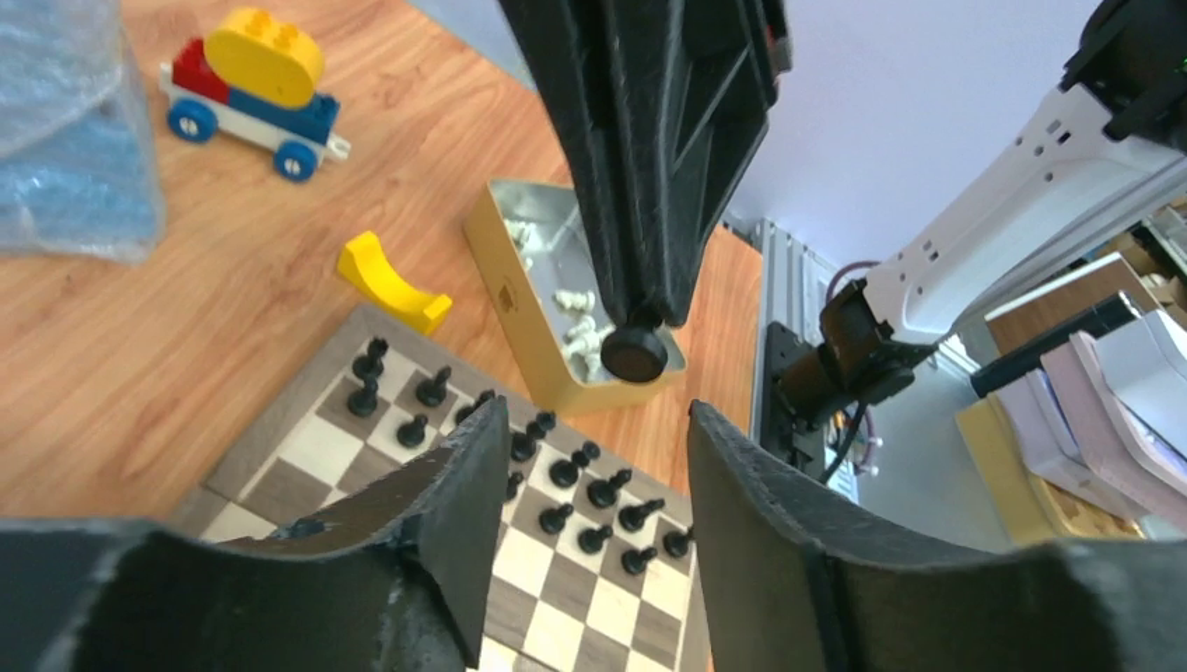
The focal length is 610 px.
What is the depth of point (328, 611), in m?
0.051
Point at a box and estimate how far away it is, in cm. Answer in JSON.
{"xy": [525, 209], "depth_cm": 53.0}
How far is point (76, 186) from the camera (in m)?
0.297
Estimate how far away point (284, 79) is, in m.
0.386
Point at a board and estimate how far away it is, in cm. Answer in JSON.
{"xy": [578, 616], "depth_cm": 33.4}
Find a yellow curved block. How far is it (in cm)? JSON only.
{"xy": [413, 307], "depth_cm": 40.6}
